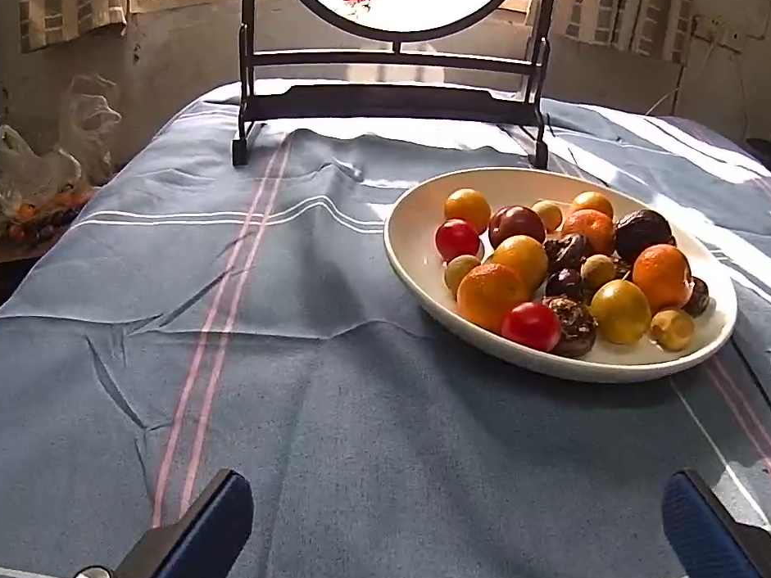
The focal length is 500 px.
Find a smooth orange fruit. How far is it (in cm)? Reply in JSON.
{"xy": [491, 291], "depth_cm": 28.3}
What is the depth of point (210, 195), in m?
0.405
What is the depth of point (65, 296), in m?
0.273
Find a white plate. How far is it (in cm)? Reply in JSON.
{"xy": [413, 220], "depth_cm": 36.4}
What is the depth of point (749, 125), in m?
1.286
